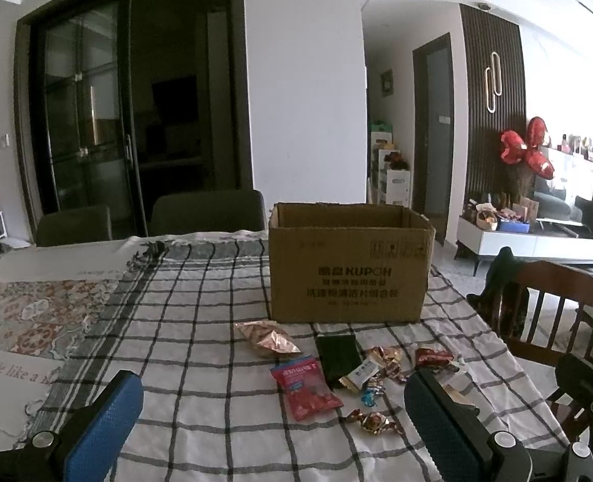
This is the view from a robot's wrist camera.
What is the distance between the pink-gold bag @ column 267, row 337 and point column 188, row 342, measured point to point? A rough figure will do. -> 13 centimetres
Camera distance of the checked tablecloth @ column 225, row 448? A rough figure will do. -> Somewhere near 25 centimetres.
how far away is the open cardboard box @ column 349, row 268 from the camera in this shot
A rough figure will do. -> That's 43 centimetres.
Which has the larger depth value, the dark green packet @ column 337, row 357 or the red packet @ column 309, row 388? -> I'd go with the dark green packet.
